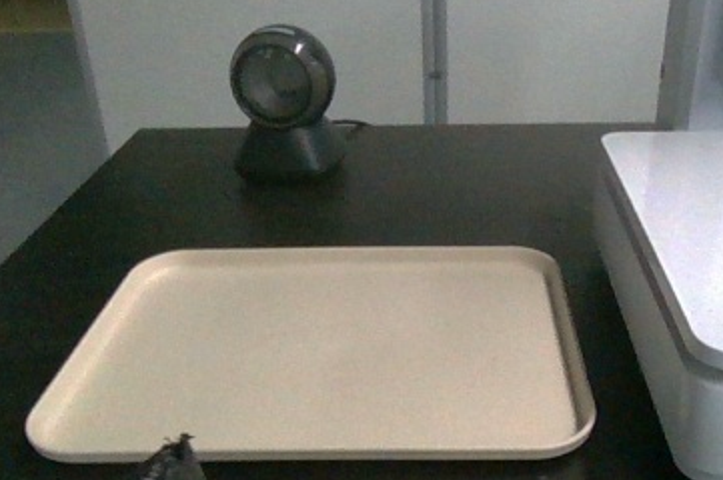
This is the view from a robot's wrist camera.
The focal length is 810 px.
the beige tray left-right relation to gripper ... Left.
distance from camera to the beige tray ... 49.5 centimeters.
